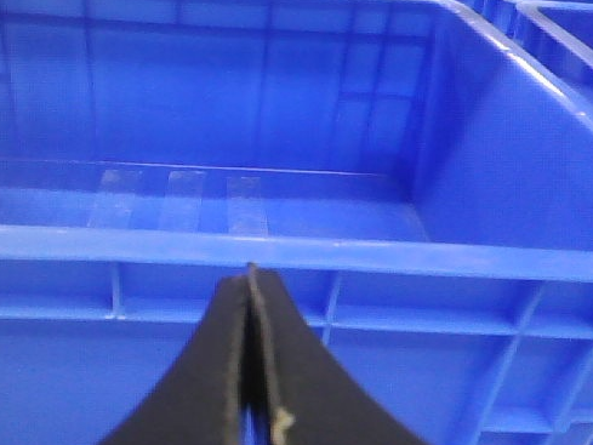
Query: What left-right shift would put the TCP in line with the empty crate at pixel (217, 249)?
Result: left 0.009 m
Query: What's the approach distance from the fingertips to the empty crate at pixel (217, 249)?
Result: ~0.060 m
